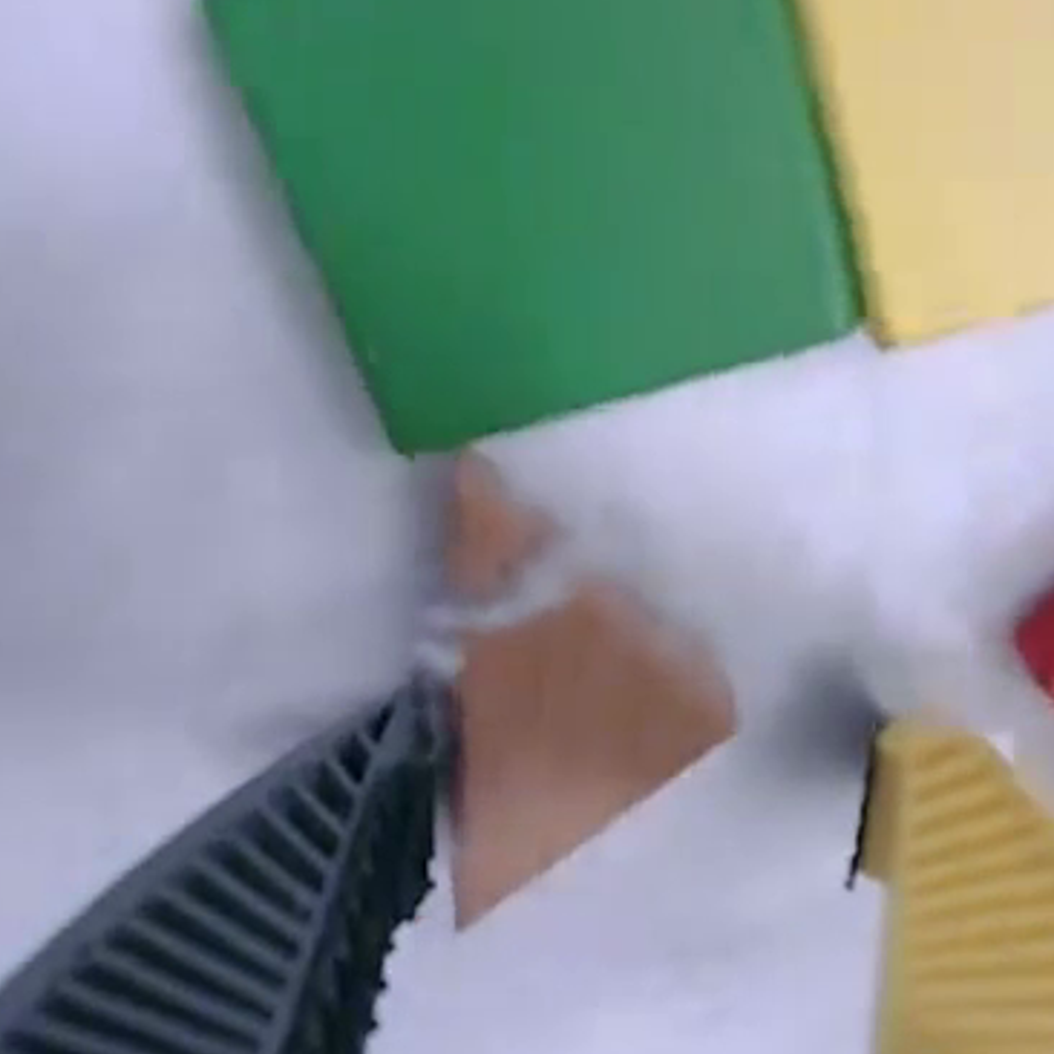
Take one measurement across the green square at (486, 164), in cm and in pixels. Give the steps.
Real span ≈ 3.5 cm
Endpoints: (300, 226), (800, 60)
Span in the image = √((800 - 300)² + (226 - 60)²) = 527 px
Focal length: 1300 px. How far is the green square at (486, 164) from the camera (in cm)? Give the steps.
Depth = focal length · real span / span in the image = 1300 · 3.5 / 527 = 8.6 cm
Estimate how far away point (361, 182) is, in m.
0.09
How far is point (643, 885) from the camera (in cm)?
12.9
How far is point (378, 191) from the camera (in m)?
0.09
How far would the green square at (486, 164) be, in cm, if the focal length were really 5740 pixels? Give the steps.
Depth = focal length · real span / span in the image = 5740 · 3.5 / 527 = 38.1 cm
